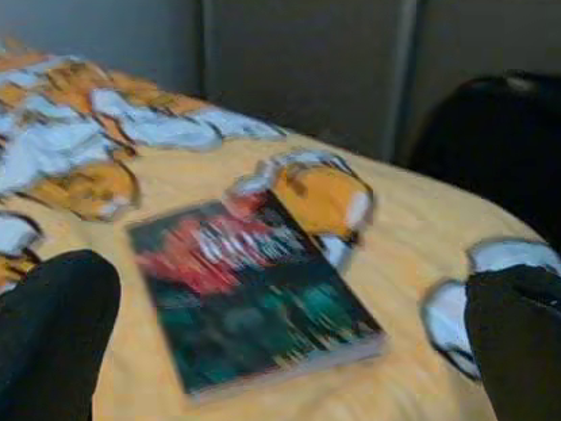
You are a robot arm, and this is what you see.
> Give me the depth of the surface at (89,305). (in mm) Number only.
85
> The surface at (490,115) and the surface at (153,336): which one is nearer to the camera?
surface at (153,336)
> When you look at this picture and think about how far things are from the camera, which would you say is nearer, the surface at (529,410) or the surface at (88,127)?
surface at (529,410)
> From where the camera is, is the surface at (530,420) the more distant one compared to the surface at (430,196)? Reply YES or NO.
NO
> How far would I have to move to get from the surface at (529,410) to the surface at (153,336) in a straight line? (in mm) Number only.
309
